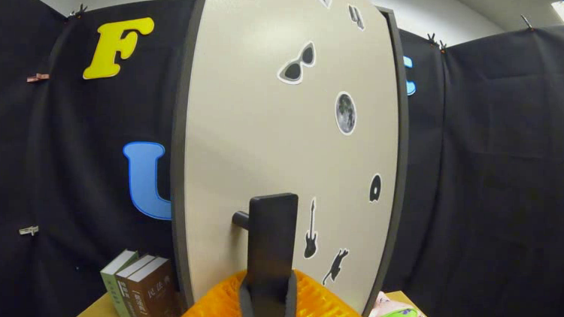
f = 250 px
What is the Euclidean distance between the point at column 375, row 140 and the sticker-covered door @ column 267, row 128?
192 millimetres

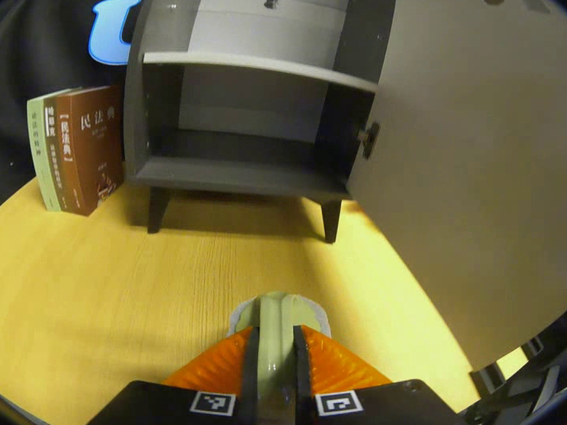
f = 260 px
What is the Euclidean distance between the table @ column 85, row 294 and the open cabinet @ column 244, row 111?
528 millimetres

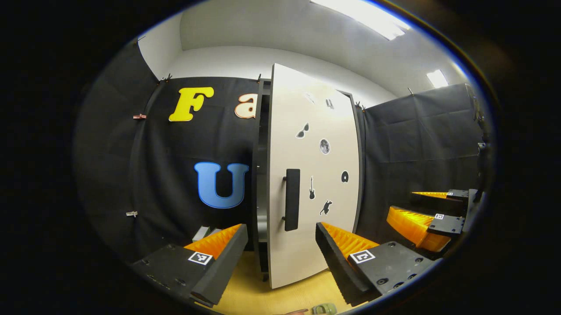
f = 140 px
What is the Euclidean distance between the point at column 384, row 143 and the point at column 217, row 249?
1491 millimetres

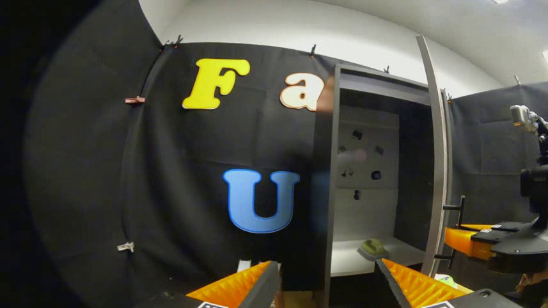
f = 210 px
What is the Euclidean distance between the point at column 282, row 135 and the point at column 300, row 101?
214 millimetres

